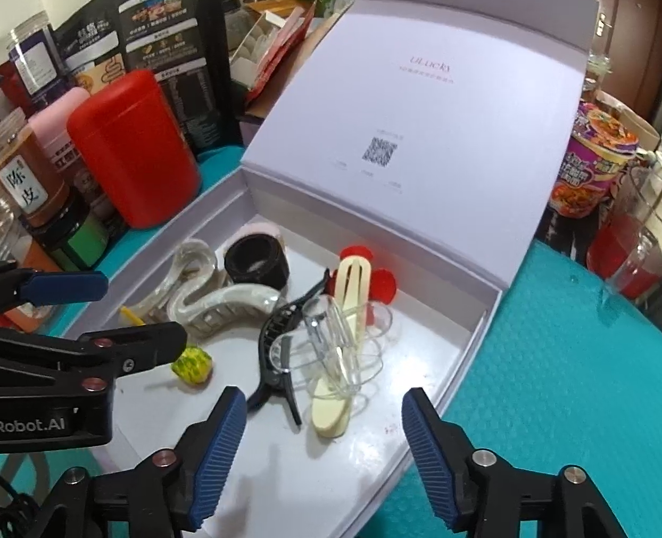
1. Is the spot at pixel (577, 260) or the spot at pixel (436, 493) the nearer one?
It looks like the spot at pixel (436, 493) is nearer.
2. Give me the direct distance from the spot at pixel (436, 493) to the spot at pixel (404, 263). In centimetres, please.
Just about 15.8 centimeters.
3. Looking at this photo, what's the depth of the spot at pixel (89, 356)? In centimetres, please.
Its depth is about 7.8 centimeters.
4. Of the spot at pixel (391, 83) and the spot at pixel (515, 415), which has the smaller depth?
It looks like the spot at pixel (515, 415) is nearer.
